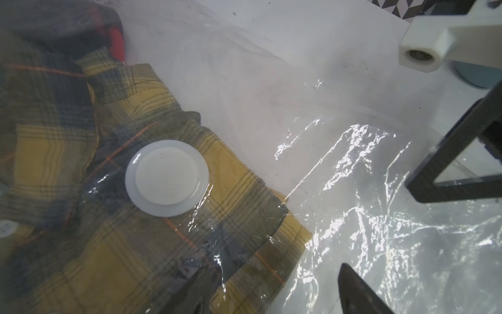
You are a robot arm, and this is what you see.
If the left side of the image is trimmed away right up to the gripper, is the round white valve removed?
yes
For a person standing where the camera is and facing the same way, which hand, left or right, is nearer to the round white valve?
left
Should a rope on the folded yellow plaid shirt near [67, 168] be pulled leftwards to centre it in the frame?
no
